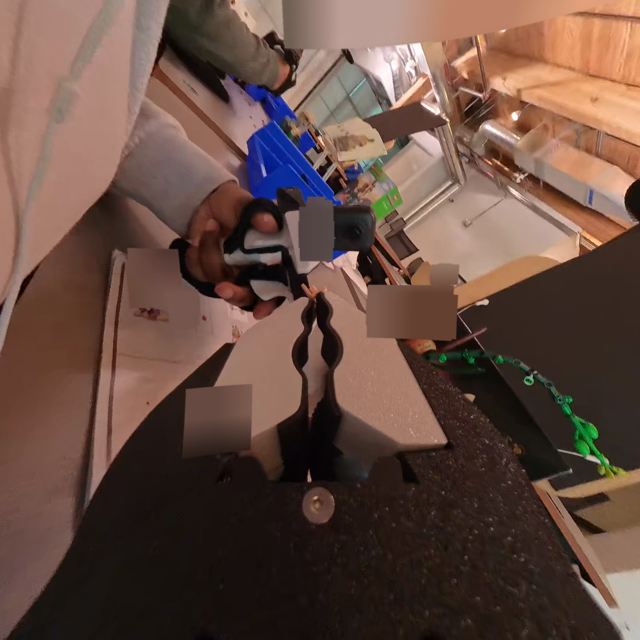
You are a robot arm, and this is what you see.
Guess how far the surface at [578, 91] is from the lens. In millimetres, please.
In camera coordinates, the surface at [578, 91] has a depth of 2952 millimetres.
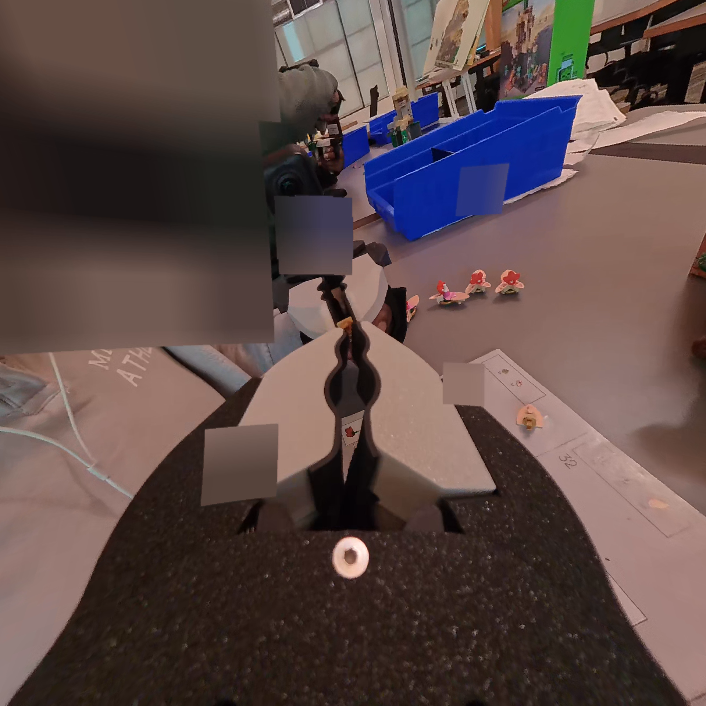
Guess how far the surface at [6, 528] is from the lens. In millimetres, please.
In camera coordinates, the surface at [6, 528] has a depth of 139 millimetres.
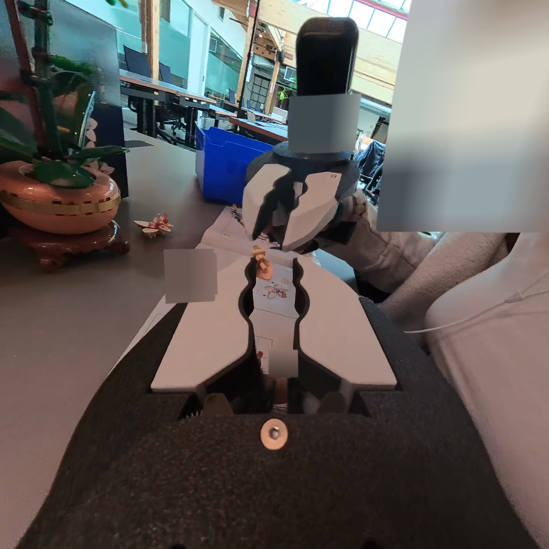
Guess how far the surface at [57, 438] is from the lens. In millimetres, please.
In camera coordinates, the surface at [57, 438] has a depth of 118 millimetres.
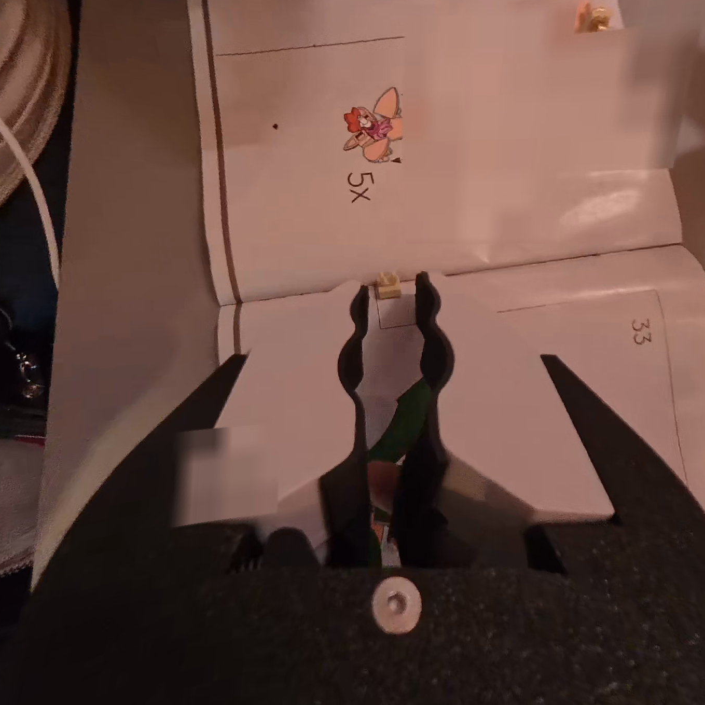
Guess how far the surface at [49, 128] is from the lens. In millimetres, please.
In camera coordinates, the surface at [49, 128] has a depth of 224 millimetres.
